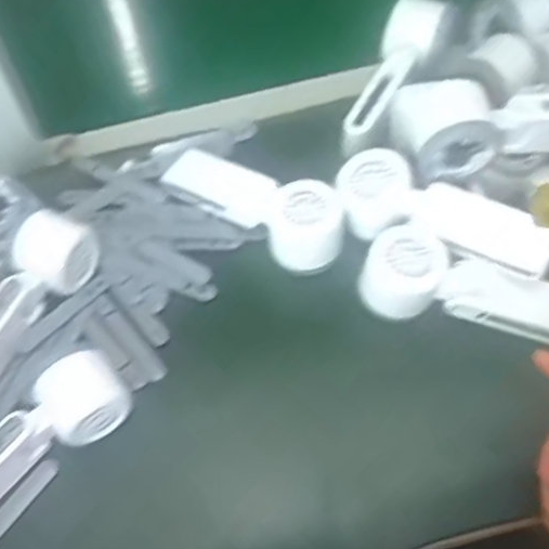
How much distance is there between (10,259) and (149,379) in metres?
0.150

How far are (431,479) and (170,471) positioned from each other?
0.650ft

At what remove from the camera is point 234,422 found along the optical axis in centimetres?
48.6

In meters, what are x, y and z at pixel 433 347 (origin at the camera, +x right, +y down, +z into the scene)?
(0.123, 0.060, 0.508)

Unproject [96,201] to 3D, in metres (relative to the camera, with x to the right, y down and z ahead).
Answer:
(-0.159, -0.060, 0.578)

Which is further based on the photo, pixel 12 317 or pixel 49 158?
pixel 49 158

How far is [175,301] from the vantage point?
1.697 ft

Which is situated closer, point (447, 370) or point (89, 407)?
point (89, 407)

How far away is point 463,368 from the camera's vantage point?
0.500 m

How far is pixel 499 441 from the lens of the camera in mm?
477

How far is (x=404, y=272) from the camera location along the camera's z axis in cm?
47.8

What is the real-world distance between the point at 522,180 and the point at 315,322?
19.8cm

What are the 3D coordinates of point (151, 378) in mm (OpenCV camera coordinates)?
(-96, 82, 483)

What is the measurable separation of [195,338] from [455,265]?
0.205 metres

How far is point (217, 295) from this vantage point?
52.2 centimetres

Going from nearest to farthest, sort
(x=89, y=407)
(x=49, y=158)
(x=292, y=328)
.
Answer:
1. (x=89, y=407)
2. (x=292, y=328)
3. (x=49, y=158)

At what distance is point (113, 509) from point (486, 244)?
34.0 cm

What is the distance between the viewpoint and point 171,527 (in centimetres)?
44.9

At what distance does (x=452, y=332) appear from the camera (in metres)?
0.508

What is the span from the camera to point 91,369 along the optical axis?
16.90 inches

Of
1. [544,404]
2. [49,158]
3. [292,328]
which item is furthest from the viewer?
[49,158]

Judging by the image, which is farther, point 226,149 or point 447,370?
point 226,149

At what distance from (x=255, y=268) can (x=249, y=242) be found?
0.025 metres
